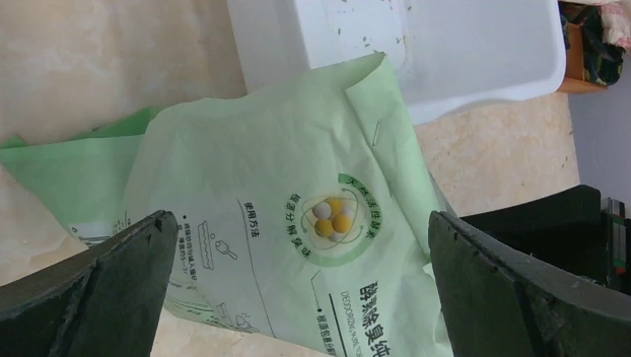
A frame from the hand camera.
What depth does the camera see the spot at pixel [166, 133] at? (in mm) I'd estimate 225 millimetres.
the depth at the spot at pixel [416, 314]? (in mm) The depth is 256 millimetres.
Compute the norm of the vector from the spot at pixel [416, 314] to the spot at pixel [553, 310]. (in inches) Best guess: 7.4 inches.
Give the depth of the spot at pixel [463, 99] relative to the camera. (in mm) I'd estimate 336 millimetres.
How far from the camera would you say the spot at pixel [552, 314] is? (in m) Approximately 0.078 metres.
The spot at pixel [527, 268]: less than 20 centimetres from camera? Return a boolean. True
